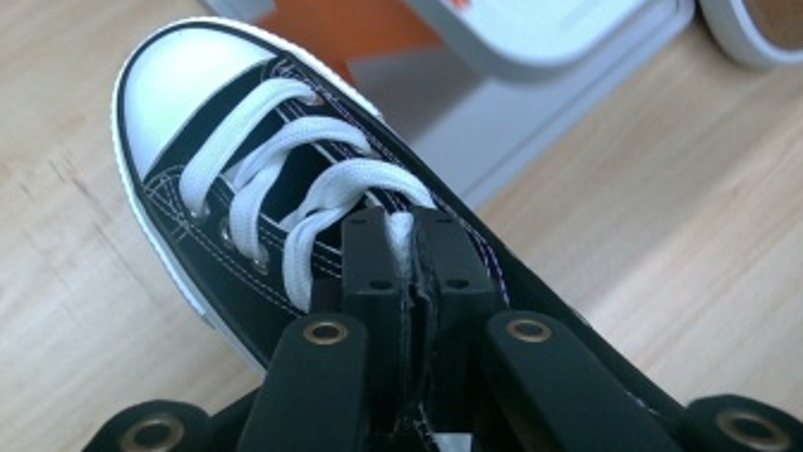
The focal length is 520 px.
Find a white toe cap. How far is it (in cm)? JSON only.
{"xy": [180, 111], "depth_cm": 16.3}
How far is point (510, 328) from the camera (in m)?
0.079
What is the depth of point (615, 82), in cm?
32.6
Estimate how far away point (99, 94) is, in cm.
31.8
